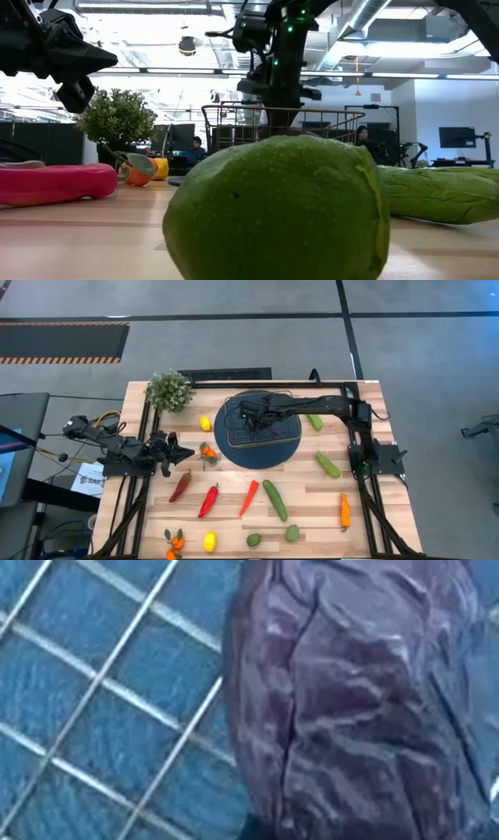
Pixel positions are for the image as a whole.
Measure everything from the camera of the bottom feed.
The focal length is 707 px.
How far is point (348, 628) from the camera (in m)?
0.086
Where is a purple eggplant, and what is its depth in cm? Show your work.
Pixel: (352, 682)
Endpoints: (249, 800), (485, 793)
Size in the image = √((485 - 249)² + (800 - 793)²) = 236 px
True size ≈ 3.0 cm
Depth = focal length × true size / size in the image = 707 × 3.0 / 236 = 9.0 cm
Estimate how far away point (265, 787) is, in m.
0.091
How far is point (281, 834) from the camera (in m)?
0.089
